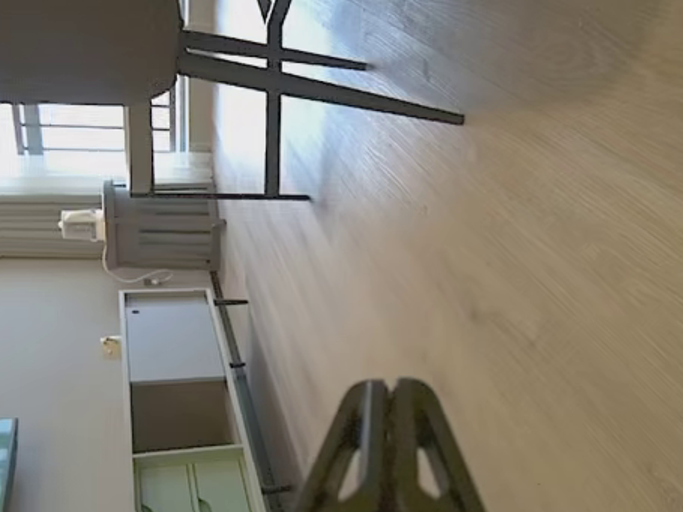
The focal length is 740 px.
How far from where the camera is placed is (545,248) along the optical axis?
883 millimetres

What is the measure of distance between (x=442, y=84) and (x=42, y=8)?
1.924 ft

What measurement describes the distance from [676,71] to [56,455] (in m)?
2.586

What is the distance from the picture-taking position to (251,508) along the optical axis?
6.670 feet

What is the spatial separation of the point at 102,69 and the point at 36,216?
10.097 feet

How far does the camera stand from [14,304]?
11.455 feet

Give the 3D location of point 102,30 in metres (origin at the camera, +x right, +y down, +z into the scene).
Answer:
(-0.285, -0.270, 0.910)

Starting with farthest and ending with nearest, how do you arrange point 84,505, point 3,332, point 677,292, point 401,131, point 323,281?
point 3,332
point 84,505
point 323,281
point 401,131
point 677,292

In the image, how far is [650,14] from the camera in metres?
0.685

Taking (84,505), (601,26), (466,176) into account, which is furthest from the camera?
(84,505)

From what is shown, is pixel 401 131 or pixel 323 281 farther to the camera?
pixel 323 281

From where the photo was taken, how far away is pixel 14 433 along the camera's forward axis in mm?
2713

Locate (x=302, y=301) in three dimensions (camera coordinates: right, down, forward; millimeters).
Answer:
(-110, 131, 2137)

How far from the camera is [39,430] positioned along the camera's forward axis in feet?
9.173

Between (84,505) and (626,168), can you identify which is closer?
(626,168)

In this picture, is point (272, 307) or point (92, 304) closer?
point (272, 307)

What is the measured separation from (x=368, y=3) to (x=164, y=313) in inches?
65.72

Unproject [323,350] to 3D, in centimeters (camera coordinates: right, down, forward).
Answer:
(-4.5, 24.6, 191.2)

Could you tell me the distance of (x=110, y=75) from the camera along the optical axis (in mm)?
944

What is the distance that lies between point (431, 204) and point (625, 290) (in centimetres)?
52.5

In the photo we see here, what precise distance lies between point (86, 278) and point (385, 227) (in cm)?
263.9

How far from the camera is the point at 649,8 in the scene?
685mm

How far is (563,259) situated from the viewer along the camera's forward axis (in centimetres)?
84.3
